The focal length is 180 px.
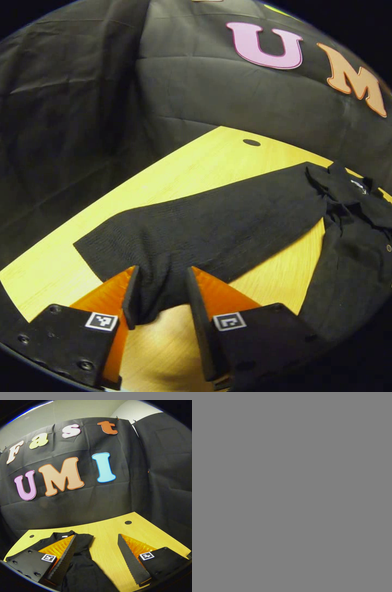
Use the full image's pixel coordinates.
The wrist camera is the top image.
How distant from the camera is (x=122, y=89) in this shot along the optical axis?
514mm

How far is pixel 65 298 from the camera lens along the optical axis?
8.6cm

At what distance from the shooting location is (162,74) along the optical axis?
0.55 meters

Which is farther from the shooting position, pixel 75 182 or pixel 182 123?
pixel 182 123

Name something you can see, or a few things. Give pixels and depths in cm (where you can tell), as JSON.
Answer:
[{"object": "garment", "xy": [361, 256]}, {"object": "sleeve", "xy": [209, 229], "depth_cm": 17.5}, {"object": "table", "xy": [171, 180], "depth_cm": 24.8}]

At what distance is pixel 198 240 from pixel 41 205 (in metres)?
0.47

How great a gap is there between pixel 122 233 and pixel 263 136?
561 millimetres

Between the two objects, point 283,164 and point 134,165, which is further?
point 134,165

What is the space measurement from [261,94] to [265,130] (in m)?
0.16

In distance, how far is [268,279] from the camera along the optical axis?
133mm

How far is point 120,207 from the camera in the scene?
186mm

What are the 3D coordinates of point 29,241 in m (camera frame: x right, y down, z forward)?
(-0.484, 0.159, 0.314)

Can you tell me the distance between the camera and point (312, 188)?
0.905ft

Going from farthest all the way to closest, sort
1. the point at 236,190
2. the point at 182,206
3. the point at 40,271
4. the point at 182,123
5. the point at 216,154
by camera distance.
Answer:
the point at 182,123 → the point at 216,154 → the point at 236,190 → the point at 182,206 → the point at 40,271

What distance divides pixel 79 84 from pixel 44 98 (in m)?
0.14

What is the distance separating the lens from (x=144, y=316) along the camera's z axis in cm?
9.3

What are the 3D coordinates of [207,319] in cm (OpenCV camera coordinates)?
(0.9, 6.9, 6.6)

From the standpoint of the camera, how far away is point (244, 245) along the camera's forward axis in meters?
0.16
